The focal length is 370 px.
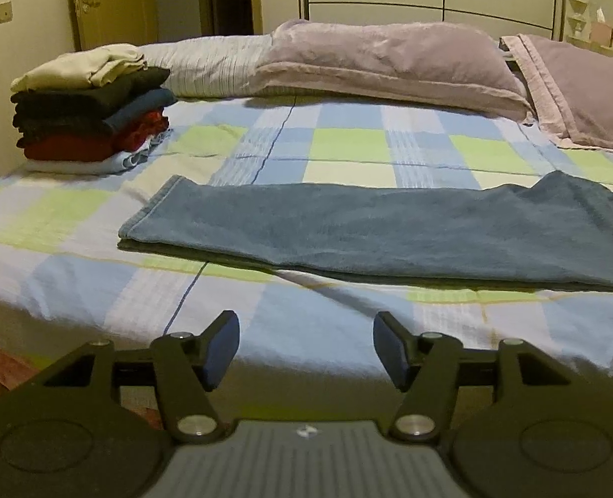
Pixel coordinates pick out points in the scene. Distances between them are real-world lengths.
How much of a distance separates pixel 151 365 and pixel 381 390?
24.2 centimetres

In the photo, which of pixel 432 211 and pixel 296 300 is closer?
pixel 296 300

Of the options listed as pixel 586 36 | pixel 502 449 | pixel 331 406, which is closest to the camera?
pixel 502 449

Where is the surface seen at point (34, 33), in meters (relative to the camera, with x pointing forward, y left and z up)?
(1.261, 1.356, 1.049)

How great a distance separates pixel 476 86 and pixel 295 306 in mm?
760

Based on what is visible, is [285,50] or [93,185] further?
[285,50]

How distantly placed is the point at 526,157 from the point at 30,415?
0.825 meters

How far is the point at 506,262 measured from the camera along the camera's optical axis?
1.192 ft

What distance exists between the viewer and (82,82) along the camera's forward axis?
1.655 ft

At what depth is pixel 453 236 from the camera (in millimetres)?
407

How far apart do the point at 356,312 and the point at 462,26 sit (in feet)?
3.134

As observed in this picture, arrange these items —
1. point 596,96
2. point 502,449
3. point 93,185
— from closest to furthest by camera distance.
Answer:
point 502,449 < point 93,185 < point 596,96

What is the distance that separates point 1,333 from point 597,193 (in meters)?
0.913

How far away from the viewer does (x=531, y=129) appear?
77.9 centimetres

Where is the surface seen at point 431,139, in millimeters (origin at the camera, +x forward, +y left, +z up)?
(720, -255, 223)

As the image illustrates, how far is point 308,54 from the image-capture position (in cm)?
79.6

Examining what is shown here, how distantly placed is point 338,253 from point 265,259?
7.4 cm

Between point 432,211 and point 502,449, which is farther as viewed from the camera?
point 432,211

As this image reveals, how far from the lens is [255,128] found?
75.8 centimetres

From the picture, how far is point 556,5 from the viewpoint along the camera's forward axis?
1.459m

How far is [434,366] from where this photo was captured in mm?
83

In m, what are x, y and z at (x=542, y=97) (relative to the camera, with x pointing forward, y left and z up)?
(0.782, -0.616, 0.387)

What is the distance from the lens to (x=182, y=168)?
0.613 m
